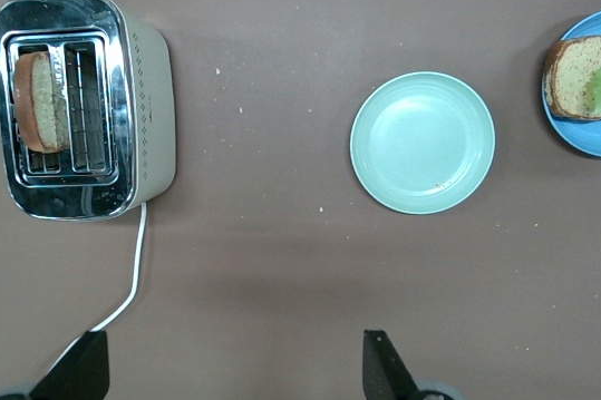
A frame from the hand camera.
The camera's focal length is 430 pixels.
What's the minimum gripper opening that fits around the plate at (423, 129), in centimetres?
19.7 centimetres
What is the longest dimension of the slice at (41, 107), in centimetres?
10.2 centimetres
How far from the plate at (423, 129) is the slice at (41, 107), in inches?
18.9 inches
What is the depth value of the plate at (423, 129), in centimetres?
60.8 centimetres
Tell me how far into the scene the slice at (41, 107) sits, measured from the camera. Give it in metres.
0.433 metres
